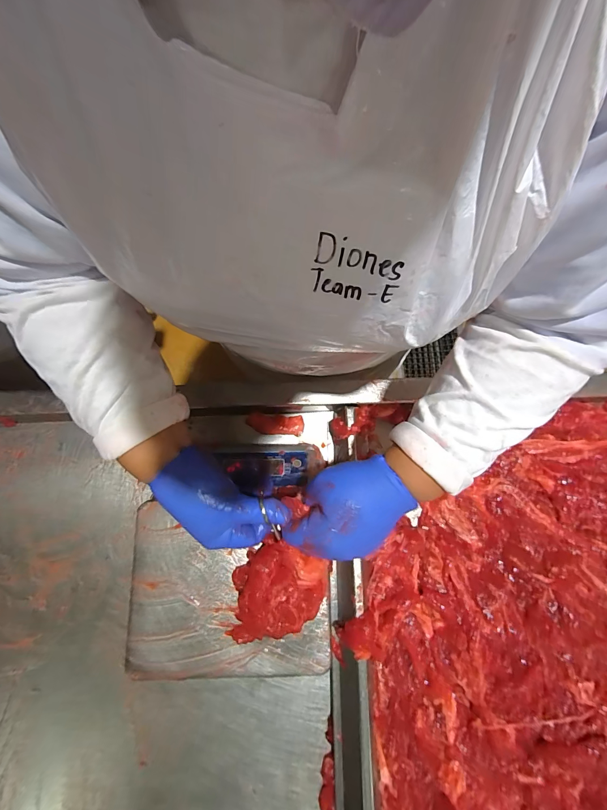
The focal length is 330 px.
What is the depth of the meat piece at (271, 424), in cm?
52.5
